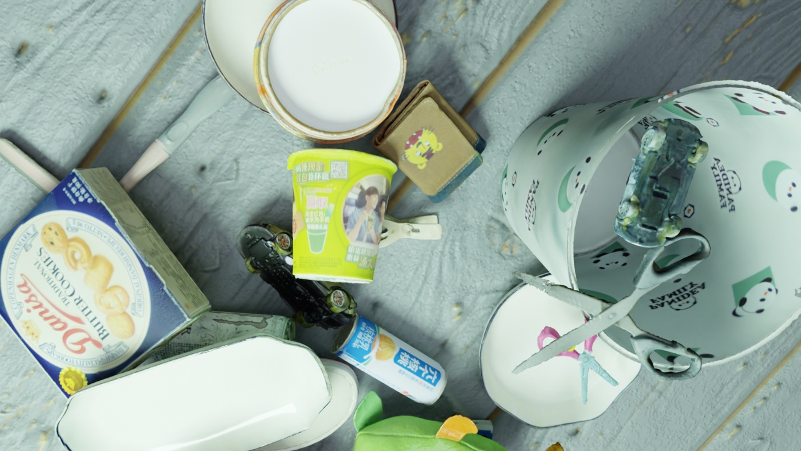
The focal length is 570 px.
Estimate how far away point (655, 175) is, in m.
0.386
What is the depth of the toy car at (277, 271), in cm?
63.7
